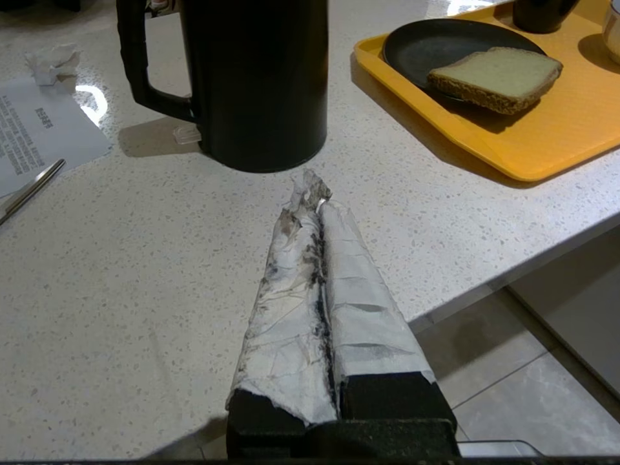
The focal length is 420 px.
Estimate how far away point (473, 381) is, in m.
1.144
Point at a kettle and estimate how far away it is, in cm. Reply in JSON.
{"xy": [256, 84], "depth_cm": 35.5}
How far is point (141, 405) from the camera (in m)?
0.284
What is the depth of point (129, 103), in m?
0.507
